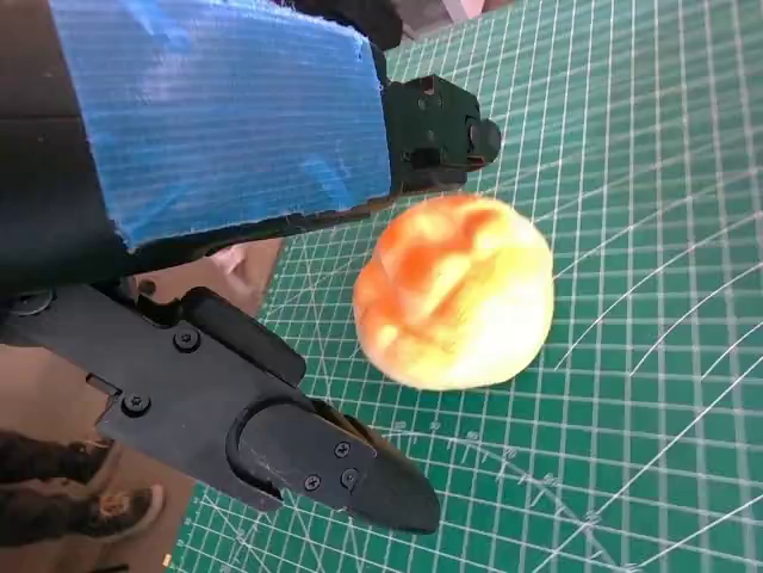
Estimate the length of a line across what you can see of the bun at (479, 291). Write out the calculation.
Real size ≈ 7.5 cm
Edge pixels: (353, 291), (553, 291)
Size in the image = 553 − 353 = 200 px
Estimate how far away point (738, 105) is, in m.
0.180
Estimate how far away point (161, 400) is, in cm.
7.9
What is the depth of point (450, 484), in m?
0.171
